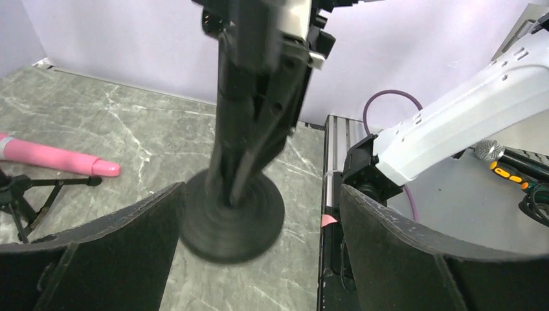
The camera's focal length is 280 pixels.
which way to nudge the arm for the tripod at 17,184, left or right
Left.
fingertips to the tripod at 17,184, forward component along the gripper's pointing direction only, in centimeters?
9.7 cm.
